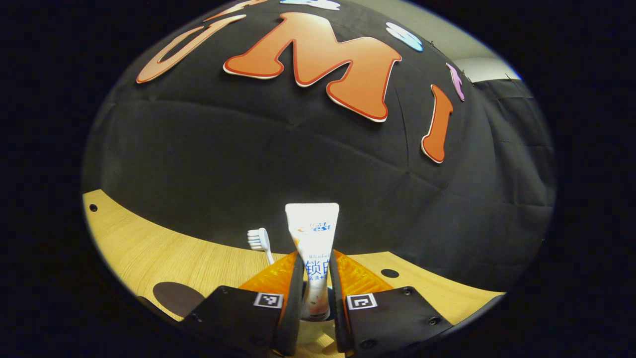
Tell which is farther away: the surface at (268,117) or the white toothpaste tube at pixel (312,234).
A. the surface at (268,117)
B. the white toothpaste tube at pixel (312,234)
A
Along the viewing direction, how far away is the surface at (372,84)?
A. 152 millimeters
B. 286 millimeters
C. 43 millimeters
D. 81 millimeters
B
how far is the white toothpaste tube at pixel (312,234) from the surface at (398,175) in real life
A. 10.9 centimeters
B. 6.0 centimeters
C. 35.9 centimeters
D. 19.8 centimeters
C
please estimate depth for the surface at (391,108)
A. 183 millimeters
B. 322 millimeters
B
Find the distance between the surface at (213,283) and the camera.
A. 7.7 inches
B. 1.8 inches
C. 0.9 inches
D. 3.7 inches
A
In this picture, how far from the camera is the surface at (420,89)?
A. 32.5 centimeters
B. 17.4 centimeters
A
